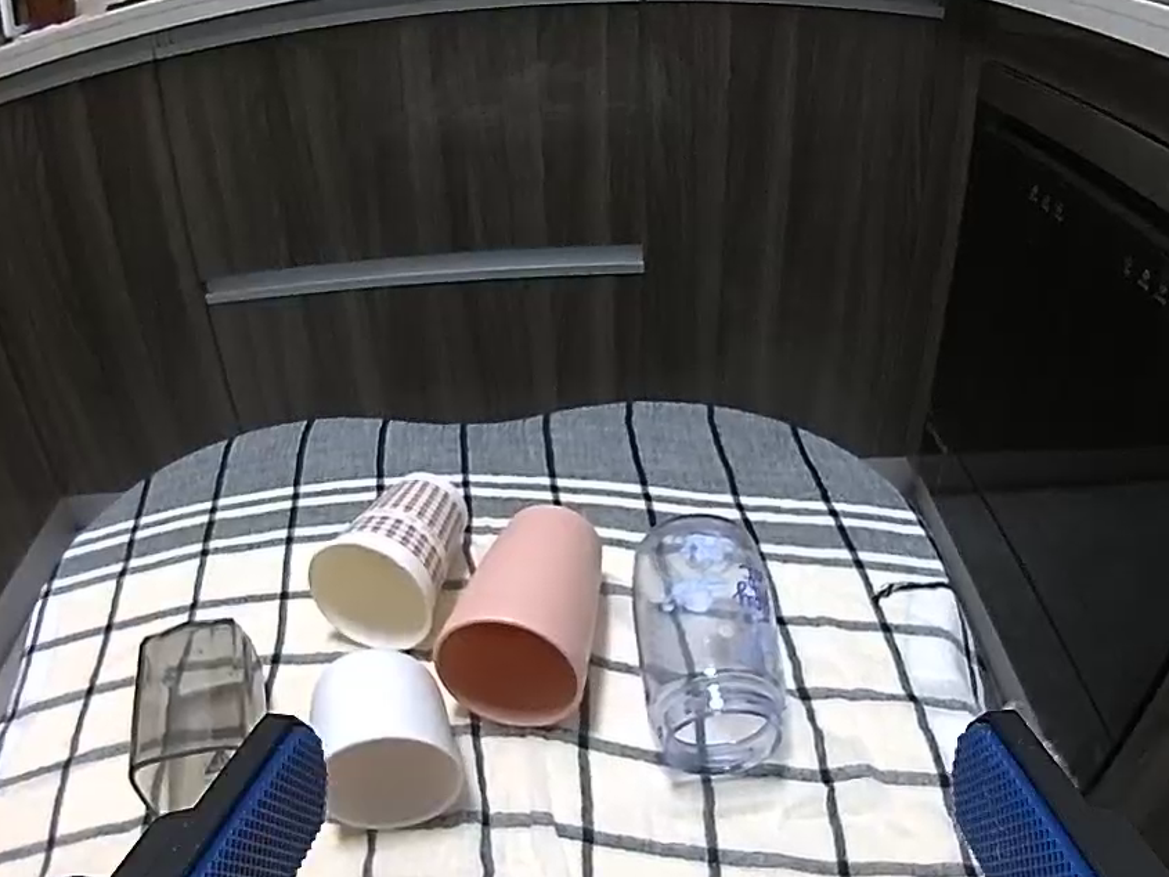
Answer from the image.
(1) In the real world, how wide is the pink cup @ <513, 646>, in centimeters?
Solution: ~6.6 centimeters
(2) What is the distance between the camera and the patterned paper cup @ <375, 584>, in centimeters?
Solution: ~43.6 centimeters
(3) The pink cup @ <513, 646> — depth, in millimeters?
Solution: ~417 millimeters
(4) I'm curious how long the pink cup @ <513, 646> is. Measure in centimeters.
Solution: ~11.7 centimeters
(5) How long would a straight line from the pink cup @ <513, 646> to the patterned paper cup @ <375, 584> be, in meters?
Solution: ~0.085 meters
